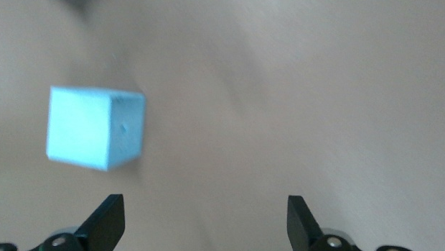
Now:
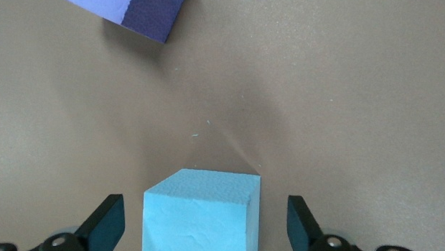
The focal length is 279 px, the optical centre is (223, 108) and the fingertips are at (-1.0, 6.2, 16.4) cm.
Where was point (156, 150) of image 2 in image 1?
[78, 74]
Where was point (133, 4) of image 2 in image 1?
out of view
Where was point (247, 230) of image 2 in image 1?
[111, 116]
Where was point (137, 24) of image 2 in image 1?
out of view
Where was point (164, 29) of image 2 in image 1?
out of view
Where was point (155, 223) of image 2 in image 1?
[57, 106]
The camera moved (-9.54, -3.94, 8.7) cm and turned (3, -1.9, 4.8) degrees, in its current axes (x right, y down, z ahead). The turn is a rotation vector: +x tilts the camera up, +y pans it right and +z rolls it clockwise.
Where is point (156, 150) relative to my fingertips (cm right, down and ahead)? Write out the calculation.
Match in image 1: (78, 74)
Lens distortion: small
Corrected for the turn = (78, 74) rotated by (-3, 1.9, -4.8) degrees = (88, 101)
Disparity in x = 88 - 156 = -68 px
Pixels from centre = 88 - 223 = -135 px
Depth = (focal length × move right - pixels from centre × move ahead) / disparity = (279 × (-9.54) - (-135) × 8.7) / (-68) = (-2661.66 - (-1174.5)) / (-68) = -1487.16 / (-68) = 21.9 cm
Right of the camera = (x - centre x) × depth / focal length = (156 - 223) × 21.9 / 279 = -5.3 cm
Down from the camera = (y - centre y) × depth / focal length = (150 - 108) × 21.9 / 279 = 3.3 cm
Offset = (right, down, depth) - fingertips = (-5.3, 3.3, 21.9) - (-1.0, 6.2, 16.4) = (-4.3, -2.9, 5.5) cm
If I closed now, would that point be between the fingertips? no
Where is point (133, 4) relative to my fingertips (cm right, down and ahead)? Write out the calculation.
Match in image 1: out of view, so can't triangulate
Estimated depth ≈ 15.5 cm
Right of the camera = (x - centre x) × depth / focal length = (133 - 223) × 15.5 / 279 = -5.0 cm
Down from the camera = (y - centre y) × depth / focal length = (4 - 108) × 15.5 / 279 = -5.8 cm
Offset = (right, down, depth) - fingertips = (-5.0, -5.8, 15.5) - (-1.0, 6.2, 16.4) = (-4.0, -12.0, -0.9) cm
If I closed now, would that point be between the fingertips? no
